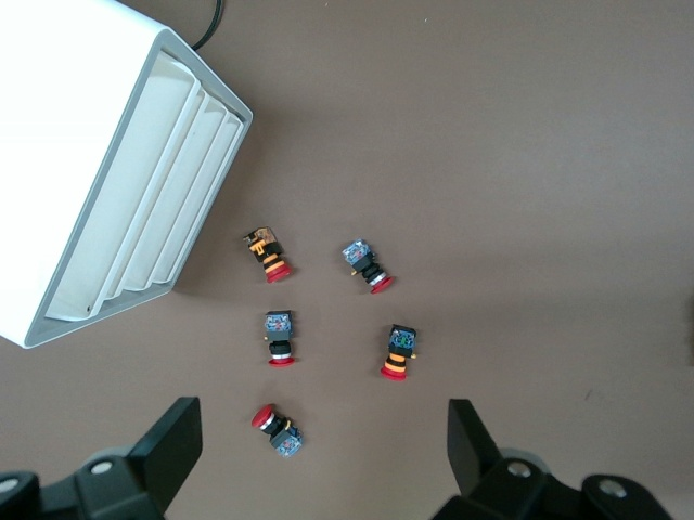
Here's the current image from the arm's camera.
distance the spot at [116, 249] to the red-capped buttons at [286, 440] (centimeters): 37.7
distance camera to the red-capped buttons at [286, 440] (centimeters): 62.6
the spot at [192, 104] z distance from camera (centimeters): 39.3
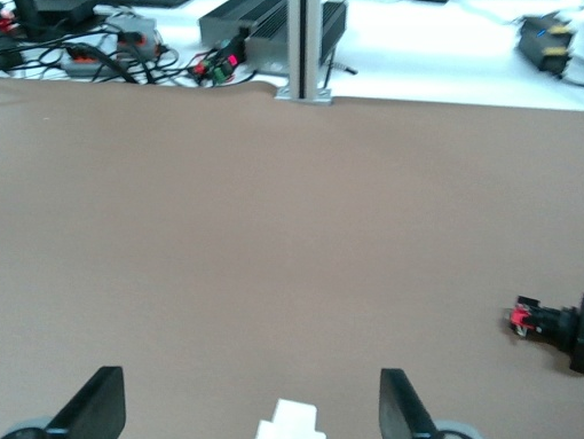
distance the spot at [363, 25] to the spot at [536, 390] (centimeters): 81.9
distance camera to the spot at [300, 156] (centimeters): 54.3
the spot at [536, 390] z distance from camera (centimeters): 31.5
